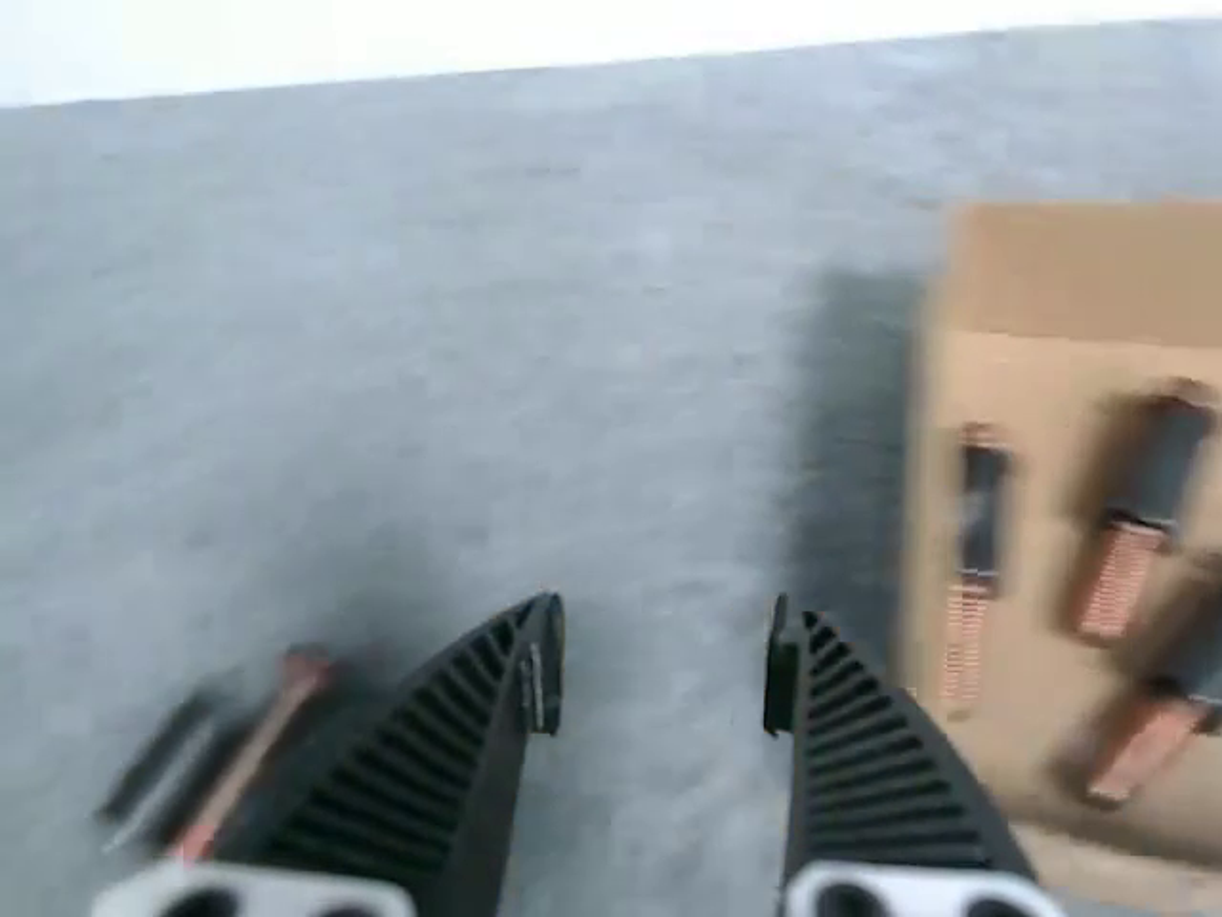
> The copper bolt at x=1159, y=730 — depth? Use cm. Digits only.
18.0
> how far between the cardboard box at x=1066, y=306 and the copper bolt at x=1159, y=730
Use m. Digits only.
0.115
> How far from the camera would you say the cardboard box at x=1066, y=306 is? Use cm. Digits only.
23.9
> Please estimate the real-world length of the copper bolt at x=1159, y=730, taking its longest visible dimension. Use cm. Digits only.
2.8
